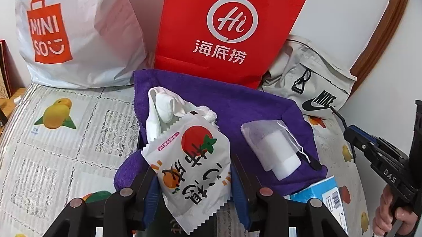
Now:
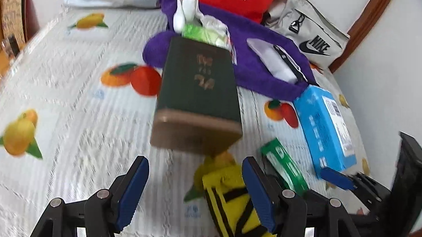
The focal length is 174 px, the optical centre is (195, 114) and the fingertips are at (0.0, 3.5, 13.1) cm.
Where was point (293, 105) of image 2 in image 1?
[289, 198]
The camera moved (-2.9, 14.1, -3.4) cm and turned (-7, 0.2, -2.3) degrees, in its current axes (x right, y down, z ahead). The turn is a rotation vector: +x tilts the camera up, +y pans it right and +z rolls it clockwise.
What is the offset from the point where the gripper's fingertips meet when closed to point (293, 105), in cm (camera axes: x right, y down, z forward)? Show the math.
Same point in image 1: (289, 198)
Lens distortion: too large to triangulate
Depth ~ 30.0 cm
Right of the camera ~ 19.1 cm
Down from the camera ~ -1.8 cm
Offset = (right, down, depth) - fingertips = (19.1, -1.8, 30.0) - (0.0, 3.5, 13.1) = (19.1, -5.3, 16.9) cm
Would closing now pinch that exact spot? no
